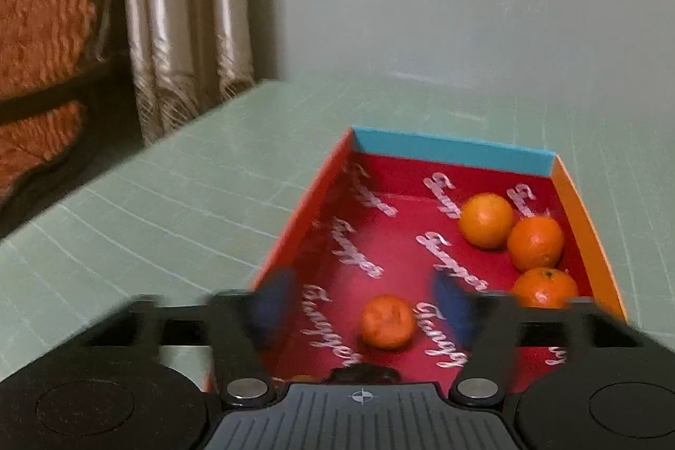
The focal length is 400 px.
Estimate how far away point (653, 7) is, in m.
0.373
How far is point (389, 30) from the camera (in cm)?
55.2
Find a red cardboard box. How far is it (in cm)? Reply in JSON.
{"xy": [455, 149], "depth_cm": 29.2}
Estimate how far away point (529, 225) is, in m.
0.233
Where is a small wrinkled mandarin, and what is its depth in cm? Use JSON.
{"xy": [387, 322], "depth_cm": 18.7}
